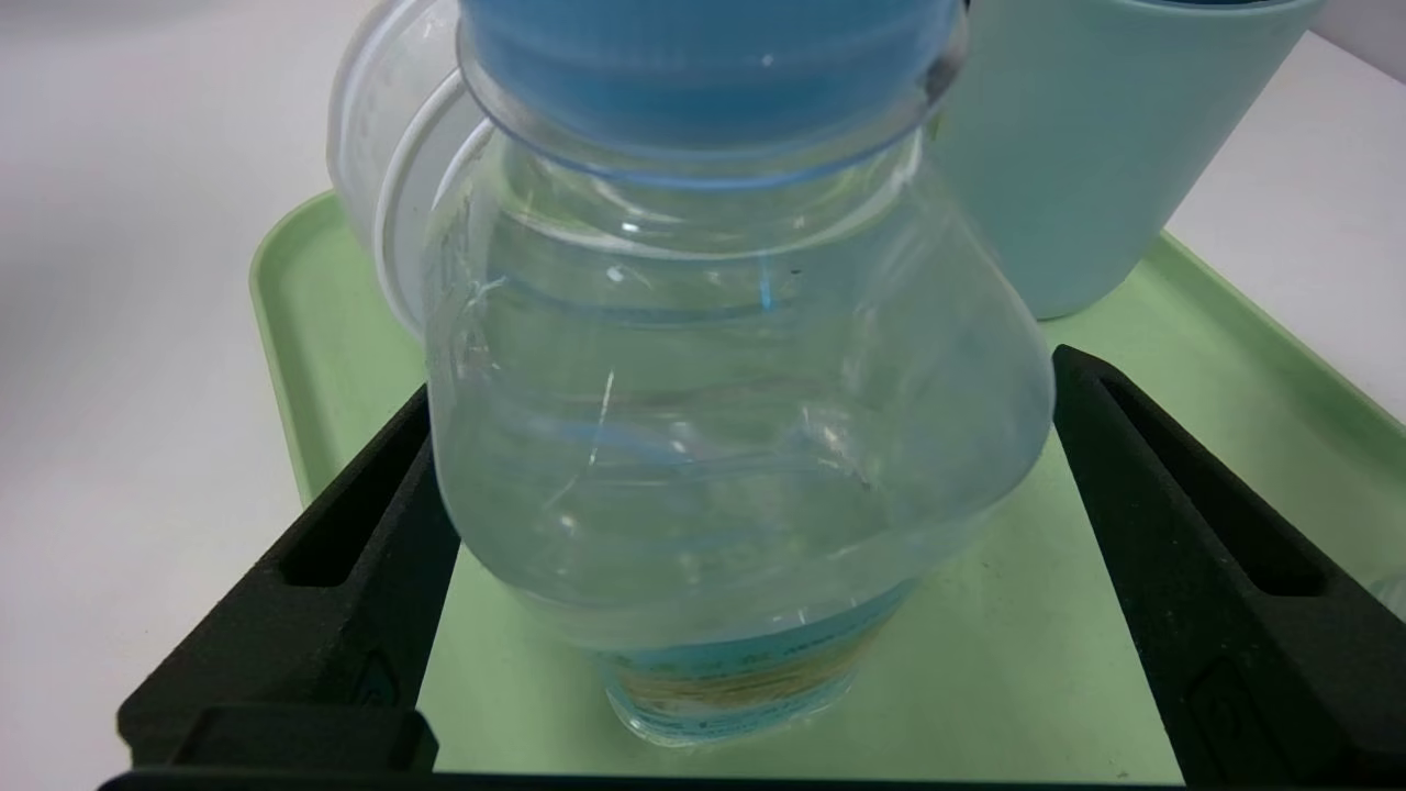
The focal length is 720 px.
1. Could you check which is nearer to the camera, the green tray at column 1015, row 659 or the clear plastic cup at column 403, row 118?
clear plastic cup
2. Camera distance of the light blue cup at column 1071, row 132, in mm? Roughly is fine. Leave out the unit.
157
